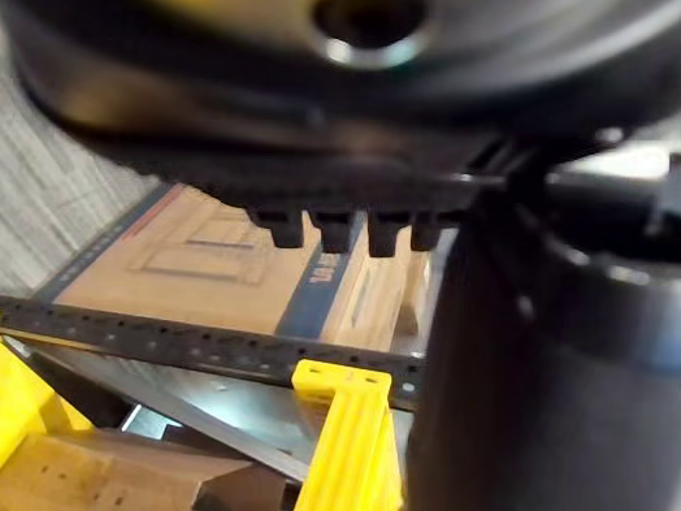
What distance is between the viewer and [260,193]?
0.064 metres

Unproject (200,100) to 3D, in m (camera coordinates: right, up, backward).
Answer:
(-0.016, 0.018, -0.049)

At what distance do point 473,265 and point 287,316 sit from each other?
560 mm

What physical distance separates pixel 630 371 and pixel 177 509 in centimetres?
55.2

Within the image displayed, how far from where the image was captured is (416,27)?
0.044 m

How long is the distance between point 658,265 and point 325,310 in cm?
56.5

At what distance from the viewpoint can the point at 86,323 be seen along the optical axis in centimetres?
48.3

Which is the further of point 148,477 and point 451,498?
point 148,477

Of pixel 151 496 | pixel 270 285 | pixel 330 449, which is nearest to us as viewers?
pixel 330 449

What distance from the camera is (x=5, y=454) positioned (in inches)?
21.72

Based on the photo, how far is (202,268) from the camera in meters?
0.737

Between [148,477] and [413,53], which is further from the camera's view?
[148,477]

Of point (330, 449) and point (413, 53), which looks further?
point (330, 449)

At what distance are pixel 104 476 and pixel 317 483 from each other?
0.382 metres

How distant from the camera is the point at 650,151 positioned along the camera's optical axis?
0.049 m

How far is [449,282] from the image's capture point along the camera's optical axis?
63 millimetres

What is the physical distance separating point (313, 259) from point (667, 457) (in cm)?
66.4

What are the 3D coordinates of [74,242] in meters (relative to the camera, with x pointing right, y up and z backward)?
(-0.598, 0.026, -0.915)

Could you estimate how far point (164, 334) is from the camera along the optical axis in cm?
44.7

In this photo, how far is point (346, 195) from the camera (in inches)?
2.52

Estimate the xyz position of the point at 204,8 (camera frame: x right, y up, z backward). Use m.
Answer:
(-0.014, 0.026, -0.044)

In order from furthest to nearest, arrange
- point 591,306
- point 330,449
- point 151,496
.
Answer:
point 151,496
point 330,449
point 591,306
